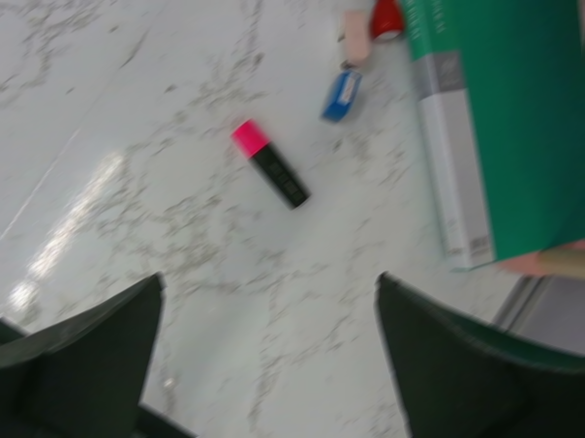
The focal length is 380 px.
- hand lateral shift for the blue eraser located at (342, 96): 72 mm to the right
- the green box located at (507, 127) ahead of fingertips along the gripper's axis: 270 mm
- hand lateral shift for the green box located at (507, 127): 259 mm to the right
